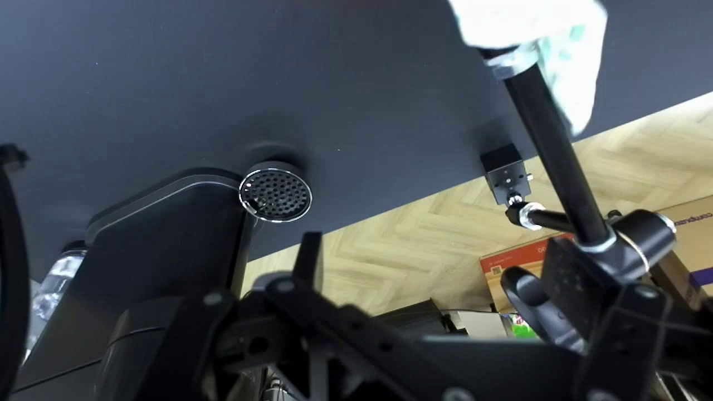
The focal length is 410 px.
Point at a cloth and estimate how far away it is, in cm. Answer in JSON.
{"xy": [549, 39], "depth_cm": 21.5}
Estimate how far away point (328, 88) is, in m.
0.452
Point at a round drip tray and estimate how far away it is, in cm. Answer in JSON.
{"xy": [276, 192], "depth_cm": 51.2}
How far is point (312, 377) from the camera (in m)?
0.098
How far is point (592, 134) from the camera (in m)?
0.508
